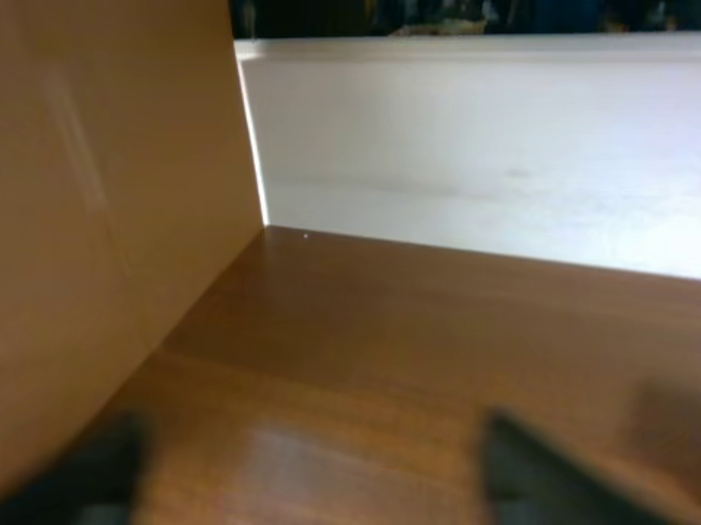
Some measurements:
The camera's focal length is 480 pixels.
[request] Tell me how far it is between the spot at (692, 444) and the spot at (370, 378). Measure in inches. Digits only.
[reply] 15.7
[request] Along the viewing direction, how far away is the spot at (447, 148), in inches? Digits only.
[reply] 34.4
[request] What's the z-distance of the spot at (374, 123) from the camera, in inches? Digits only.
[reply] 35.0
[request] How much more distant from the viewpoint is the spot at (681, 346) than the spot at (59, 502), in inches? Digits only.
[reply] 26.4
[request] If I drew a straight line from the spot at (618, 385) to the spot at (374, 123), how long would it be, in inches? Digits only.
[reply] 22.8
